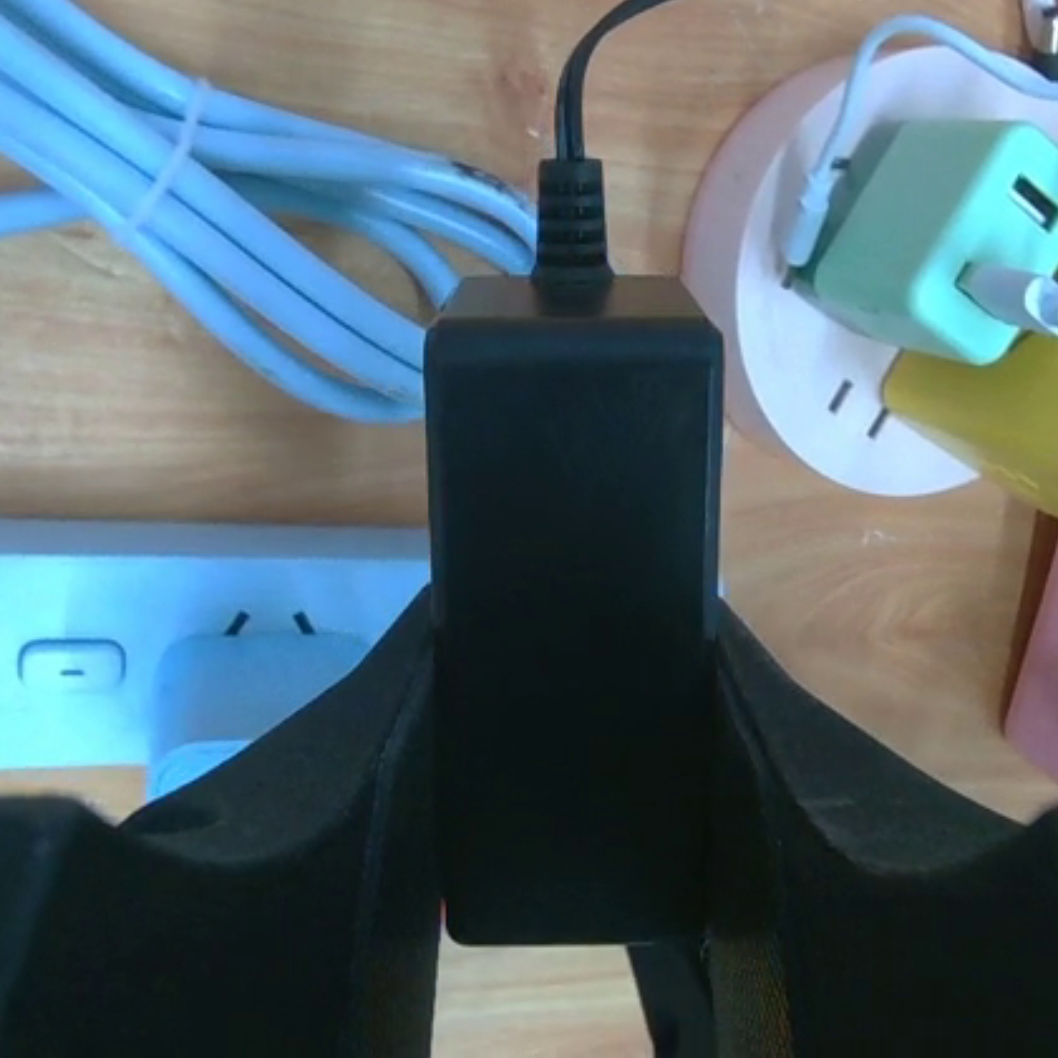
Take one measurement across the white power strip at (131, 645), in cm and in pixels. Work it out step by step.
Physical span: about 4.7 cm
Endpoints: (128, 763), (135, 524)
Span in pixels = sqrt((135 - 128)^2 + (763 - 524)^2) = 239 px
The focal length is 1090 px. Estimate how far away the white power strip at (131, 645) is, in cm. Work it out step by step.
Distance from the camera = focal length * physical span / span in pixels = 1090 * 4.7 / 239 = 21.4 cm
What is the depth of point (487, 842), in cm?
11.8
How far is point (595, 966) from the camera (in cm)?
30.0
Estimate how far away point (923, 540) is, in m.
0.30
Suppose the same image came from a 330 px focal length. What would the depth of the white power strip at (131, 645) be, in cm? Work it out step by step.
Distance from the camera = focal length * physical span / span in pixels = 330 * 4.7 / 239 = 6.5 cm
